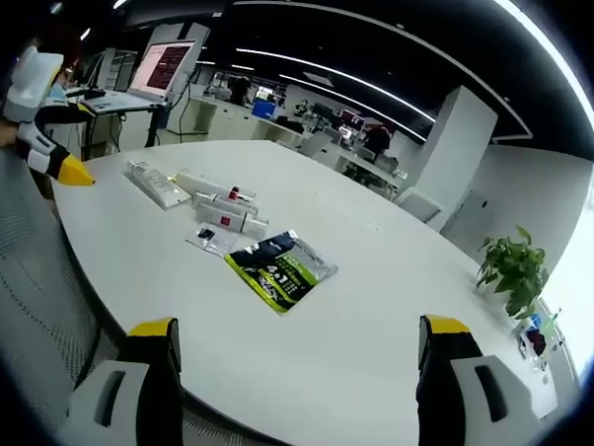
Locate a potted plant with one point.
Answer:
[514, 266]

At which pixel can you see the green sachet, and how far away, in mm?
[280,266], 304 mm

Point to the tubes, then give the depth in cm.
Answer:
[208, 188], 36.3 cm

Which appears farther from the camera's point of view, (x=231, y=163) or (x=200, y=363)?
(x=231, y=163)

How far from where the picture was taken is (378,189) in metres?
3.362

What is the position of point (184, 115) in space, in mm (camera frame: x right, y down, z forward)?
(-1947, -1855, 2860)

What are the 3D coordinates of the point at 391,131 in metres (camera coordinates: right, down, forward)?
(2.514, -2.462, 4.792)

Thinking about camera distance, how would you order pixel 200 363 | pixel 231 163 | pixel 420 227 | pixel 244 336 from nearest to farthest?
pixel 200 363 → pixel 244 336 → pixel 231 163 → pixel 420 227

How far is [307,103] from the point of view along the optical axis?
5.212m

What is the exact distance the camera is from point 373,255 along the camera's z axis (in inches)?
18.32

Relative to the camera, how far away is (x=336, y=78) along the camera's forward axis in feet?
14.713

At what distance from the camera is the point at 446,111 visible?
2.094 meters

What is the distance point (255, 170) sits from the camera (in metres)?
0.639

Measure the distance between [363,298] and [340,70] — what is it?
5188 mm

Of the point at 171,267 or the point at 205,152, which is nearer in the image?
the point at 171,267

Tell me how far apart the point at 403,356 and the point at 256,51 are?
611.2 centimetres

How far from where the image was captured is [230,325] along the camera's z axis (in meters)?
0.197

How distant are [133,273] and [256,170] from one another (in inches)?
20.25

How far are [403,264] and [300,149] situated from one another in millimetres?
2004

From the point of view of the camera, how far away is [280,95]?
5181 millimetres
